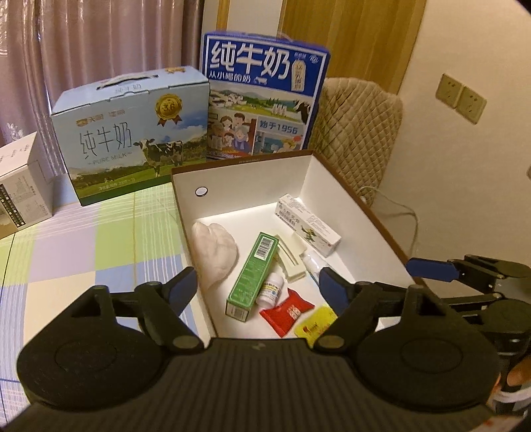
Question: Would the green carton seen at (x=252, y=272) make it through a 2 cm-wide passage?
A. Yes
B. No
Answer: B

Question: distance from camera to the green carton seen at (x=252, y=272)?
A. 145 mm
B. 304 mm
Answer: B

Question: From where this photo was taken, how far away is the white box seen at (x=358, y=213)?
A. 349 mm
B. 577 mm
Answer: A

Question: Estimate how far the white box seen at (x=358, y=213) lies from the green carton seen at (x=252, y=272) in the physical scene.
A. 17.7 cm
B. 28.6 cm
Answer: A

